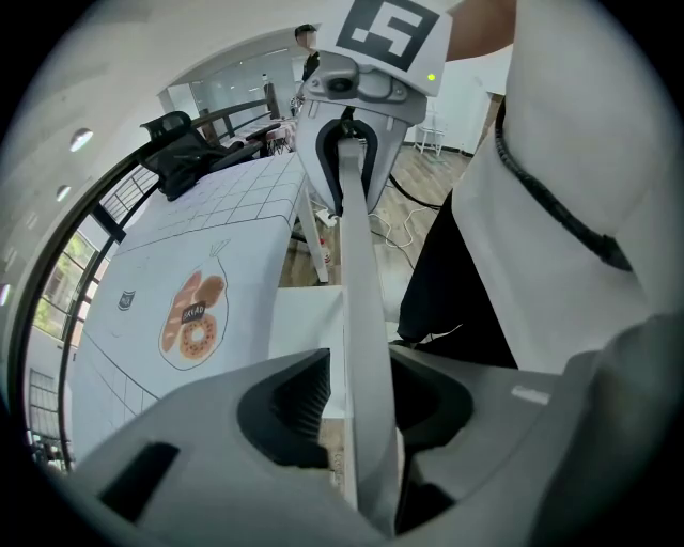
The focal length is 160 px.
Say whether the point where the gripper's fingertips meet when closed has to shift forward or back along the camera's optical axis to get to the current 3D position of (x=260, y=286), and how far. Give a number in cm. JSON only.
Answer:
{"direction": "forward", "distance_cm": 8.4}

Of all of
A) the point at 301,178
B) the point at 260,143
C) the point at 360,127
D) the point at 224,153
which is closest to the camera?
the point at 360,127

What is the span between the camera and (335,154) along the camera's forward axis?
0.16m

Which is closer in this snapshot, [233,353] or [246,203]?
[233,353]

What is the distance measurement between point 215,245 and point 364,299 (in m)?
0.29

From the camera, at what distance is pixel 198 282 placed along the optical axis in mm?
198

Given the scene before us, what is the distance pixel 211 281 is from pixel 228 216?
16.1 cm

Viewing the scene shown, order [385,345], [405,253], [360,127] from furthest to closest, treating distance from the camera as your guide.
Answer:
1. [405,253]
2. [360,127]
3. [385,345]

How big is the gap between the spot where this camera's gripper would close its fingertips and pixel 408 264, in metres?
1.10

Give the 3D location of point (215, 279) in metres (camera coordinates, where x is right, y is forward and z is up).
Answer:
(-0.192, 0.200, -0.010)

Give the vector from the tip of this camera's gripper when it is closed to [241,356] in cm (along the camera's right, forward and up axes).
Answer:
(-12.2, 3.6, -3.9)

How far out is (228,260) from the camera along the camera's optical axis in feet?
0.72

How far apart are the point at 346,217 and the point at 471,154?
4.21m

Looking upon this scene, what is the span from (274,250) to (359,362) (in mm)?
209

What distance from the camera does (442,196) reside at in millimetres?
1560

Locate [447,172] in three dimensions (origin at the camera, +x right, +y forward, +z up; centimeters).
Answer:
(148.7, 191.1, 146.7)

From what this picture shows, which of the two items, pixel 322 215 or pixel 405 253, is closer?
pixel 405 253

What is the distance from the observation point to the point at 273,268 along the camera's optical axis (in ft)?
0.71

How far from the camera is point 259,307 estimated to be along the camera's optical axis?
0.18 m

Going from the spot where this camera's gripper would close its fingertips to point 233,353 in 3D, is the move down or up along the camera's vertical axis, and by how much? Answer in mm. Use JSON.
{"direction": "down", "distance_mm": 37}

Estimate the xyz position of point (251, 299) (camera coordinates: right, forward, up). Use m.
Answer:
(-0.117, 0.184, -0.034)

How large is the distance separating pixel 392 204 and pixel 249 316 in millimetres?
1599

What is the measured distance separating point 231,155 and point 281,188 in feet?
1.43

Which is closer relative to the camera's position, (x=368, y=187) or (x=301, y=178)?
(x=368, y=187)

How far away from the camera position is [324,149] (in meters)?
0.13

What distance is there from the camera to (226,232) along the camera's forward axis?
254mm

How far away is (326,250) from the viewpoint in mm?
1050
